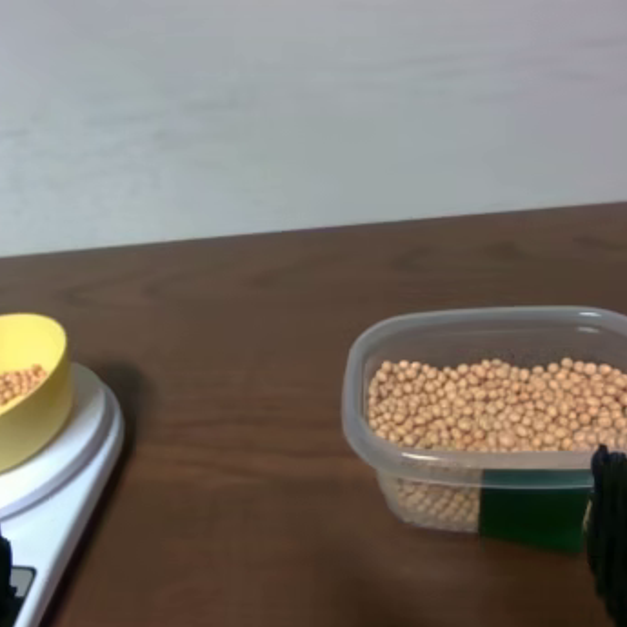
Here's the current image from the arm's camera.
Is the scale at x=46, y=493 located at the right of the gripper, in this picture? No
How far does the hand have to reach forward to get level with the scale? Give it in meters. Number only. 0.191
